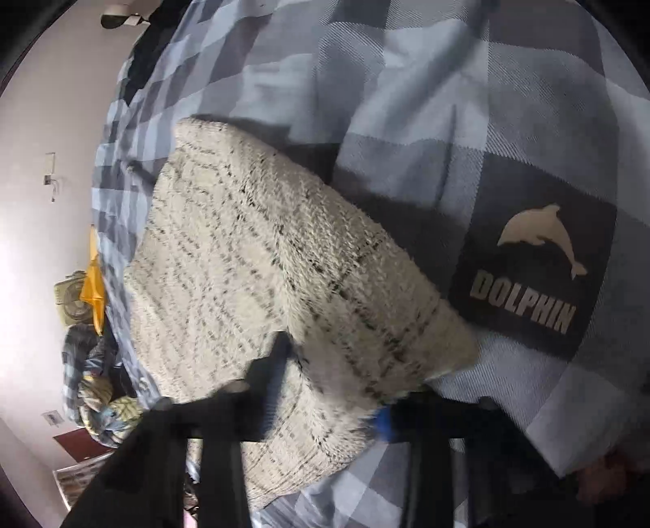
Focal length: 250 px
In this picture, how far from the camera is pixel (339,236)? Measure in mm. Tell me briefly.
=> The depth of pixel (339,236) is 78 millimeters.
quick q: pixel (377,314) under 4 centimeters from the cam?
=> nope
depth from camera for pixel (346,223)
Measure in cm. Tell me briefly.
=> In this image, the depth of pixel (346,223) is roughly 7.9 centimeters.
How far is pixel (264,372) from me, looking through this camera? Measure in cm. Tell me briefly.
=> Seen from the camera, pixel (264,372) lies at a depth of 7.5 centimeters.
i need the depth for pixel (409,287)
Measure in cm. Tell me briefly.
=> The range from the camera to pixel (409,287) is 7.2 centimeters.
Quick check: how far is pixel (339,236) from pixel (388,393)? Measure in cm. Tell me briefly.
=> The direct distance between pixel (339,236) and pixel (388,393) works out to 5.2 centimeters.
